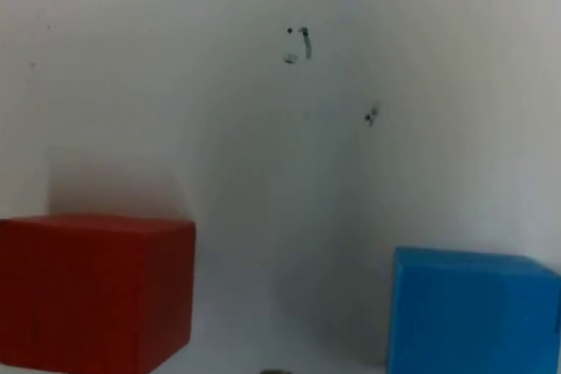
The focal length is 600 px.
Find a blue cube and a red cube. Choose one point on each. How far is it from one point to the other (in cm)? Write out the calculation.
Blue cube: pixel (474, 340), depth ≈ 18.2 cm
Red cube: pixel (94, 297), depth ≈ 19.4 cm
Gap in the image plane ≈ 11.9 cm
Depth gap = 19.4 - 18.2 = 1.2 cm
Straight-line distance = √(gap in the image plane² + depth gap²) = √(11.9² + 1.2²) = 12.0 cm
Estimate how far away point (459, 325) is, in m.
0.182
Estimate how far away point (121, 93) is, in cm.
23.9
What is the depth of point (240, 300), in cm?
24.1
